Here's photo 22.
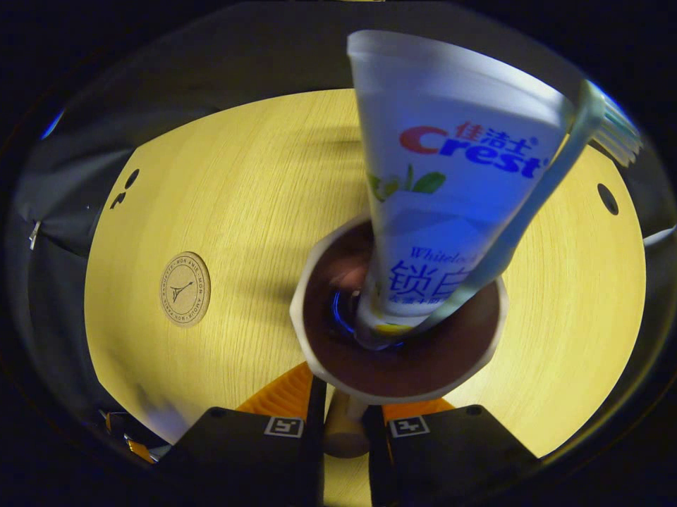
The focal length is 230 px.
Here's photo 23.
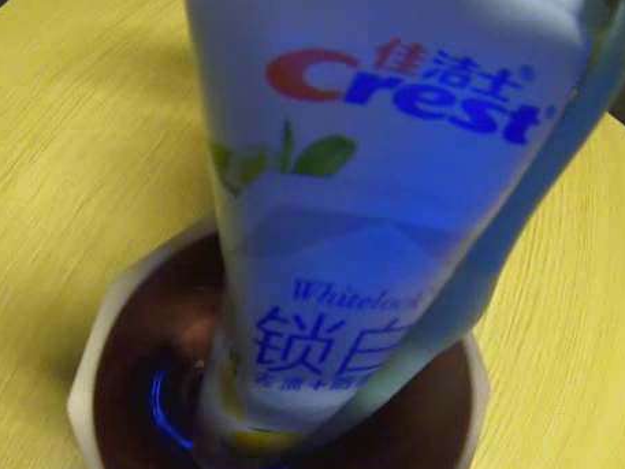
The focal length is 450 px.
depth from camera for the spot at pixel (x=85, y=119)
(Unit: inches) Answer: 8.2 inches.
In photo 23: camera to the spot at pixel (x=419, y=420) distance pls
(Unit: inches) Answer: 3.5 inches.
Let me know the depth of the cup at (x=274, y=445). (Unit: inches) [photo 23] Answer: 3.4 inches.
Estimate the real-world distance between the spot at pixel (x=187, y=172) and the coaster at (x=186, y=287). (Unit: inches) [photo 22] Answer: 7.7 inches.
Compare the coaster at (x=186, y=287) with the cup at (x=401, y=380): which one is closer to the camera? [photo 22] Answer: The cup.
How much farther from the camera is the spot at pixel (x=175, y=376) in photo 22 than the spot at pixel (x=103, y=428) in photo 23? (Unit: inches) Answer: 5.1 inches.
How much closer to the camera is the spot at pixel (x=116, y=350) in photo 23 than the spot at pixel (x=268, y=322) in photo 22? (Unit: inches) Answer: 4.6 inches.
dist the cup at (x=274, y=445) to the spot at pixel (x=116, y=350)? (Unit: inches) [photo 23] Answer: 1.7 inches.
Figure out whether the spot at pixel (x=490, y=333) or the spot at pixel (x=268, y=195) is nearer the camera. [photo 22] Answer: The spot at pixel (x=490, y=333).
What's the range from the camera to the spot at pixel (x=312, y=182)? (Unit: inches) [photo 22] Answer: 8.3 inches.
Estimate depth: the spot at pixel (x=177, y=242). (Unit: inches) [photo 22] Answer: 9.1 inches.
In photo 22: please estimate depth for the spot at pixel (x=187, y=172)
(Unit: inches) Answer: 10.3 inches.
